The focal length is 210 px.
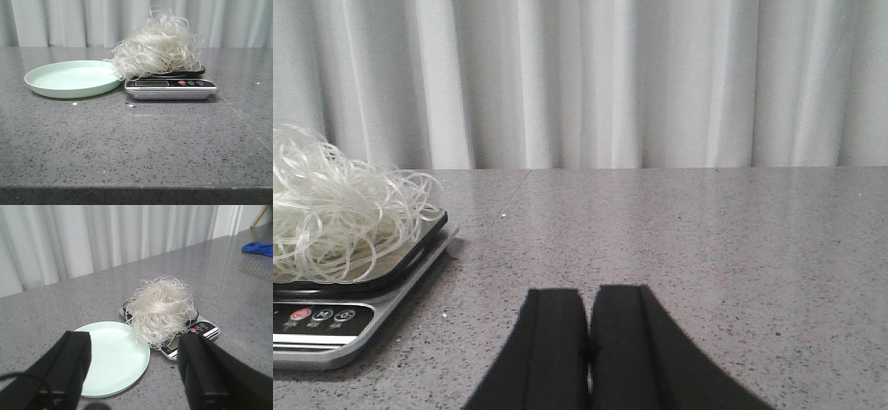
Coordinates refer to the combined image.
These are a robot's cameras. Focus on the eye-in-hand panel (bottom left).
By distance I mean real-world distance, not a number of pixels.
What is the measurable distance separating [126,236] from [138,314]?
18.46 inches

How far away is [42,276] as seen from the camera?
26.49 inches

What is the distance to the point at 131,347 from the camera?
1.411 ft

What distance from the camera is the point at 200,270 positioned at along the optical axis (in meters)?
0.75

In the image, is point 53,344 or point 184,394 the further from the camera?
point 53,344

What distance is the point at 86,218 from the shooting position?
2.199 ft

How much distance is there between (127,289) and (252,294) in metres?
0.37

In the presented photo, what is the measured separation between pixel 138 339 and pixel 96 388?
12.9 cm

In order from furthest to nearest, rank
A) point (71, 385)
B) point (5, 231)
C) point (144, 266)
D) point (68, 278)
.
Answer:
1. point (144, 266)
2. point (68, 278)
3. point (5, 231)
4. point (71, 385)

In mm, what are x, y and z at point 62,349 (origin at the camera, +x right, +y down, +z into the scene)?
(-33, 23, 93)

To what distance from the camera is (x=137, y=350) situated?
419 mm

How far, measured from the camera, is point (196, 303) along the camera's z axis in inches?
22.60

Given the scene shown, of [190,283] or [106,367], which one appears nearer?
[106,367]

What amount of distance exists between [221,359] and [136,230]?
778 mm

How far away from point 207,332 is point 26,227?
55.1cm

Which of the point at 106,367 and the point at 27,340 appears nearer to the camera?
the point at 106,367

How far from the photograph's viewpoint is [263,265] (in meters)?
0.79

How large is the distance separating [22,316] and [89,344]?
0.50 meters

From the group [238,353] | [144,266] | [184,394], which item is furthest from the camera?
[144,266]

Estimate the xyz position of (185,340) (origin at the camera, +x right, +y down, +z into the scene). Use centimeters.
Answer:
(2.4, 2.1, 10.3)

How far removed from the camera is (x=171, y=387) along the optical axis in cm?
35.6

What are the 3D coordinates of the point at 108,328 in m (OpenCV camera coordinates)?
(-0.063, 0.069, 0.473)

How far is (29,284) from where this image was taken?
67.0 centimetres
